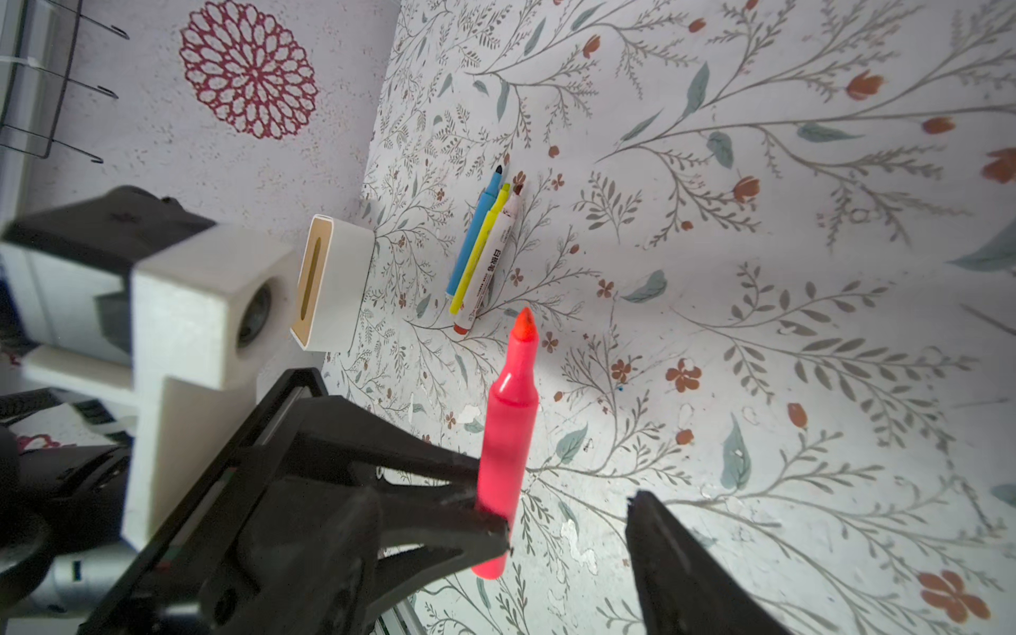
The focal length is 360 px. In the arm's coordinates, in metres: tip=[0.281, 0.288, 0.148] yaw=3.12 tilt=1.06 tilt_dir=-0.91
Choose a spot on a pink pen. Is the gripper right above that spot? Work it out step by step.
Pink pen: at (513, 402)
Where the gripper would land: (693, 466)
Gap right in the picture ≈ 0.001 m
Gap up in the picture ≈ 0.027 m
Picture right, in the arm's axes = (cos(yaw), sin(yaw)) = (cos(3.12), sin(3.12)) = (-1.000, 0.022)
Picture up, in the arm's axes = (-sin(yaw), cos(yaw)) = (-0.022, -1.000)
Move = gap right · picture right + gap up · picture up = 0.001 · (-1.000, 0.022) + 0.027 · (-0.022, -1.000) = (-0.002, -0.027) m
New position = tip + move = (0.281, 0.288) + (-0.002, -0.027) = (0.279, 0.261) m
Length of the move = √((-0.002)² + (-0.027)²) = 0.027 m
Lined up (within 0.02 m)? 0.027 ≥ 0.02, so no
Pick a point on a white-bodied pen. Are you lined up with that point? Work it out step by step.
White-bodied pen: at (492, 252)
Where the gripper would land: (693, 466)
Gap right in the picture ≈ -0.133 m
Gap up in the picture ≈ 0.148 m
Picture right, in the arm's axes = (cos(yaw), sin(yaw)) = (cos(3.12), sin(3.12)) = (-1.000, 0.022)
Picture up, in the arm's axes = (-sin(yaw), cos(yaw)) = (-0.022, -1.000)
Move = gap right · picture right + gap up · picture up = -0.133 · (-1.000, 0.022) + 0.148 · (-0.022, -1.000) = (0.130, -0.151) m
New position = tip + move = (0.281, 0.288) + (0.130, -0.151) = (0.411, 0.137) m
Length of the move = √(0.130² + (-0.151)²) = 0.199 m
Lined up (within 0.02 m)? 0.199 ≥ 0.02, so no
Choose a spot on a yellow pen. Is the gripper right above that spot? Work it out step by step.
Yellow pen: at (506, 188)
Where the gripper would land: (693, 466)
Gap right in the picture ≈ -0.118 m
Gap up in the picture ≈ 0.199 m
Picture right, in the arm's axes = (cos(yaw), sin(yaw)) = (cos(3.12), sin(3.12)) = (-1.000, 0.022)
Picture up, in the arm's axes = (-sin(yaw), cos(yaw)) = (-0.022, -1.000)
Move = gap right · picture right + gap up · picture up = -0.118 · (-1.000, 0.022) + 0.199 · (-0.022, -1.000) = (0.114, -0.202) m
New position = tip + move = (0.281, 0.288) + (0.114, -0.202) = (0.395, 0.086) m
Length of the move = √(0.114² + (-0.202)²) = 0.232 m
Lined up (within 0.02 m)? 0.232 ≥ 0.02, so no
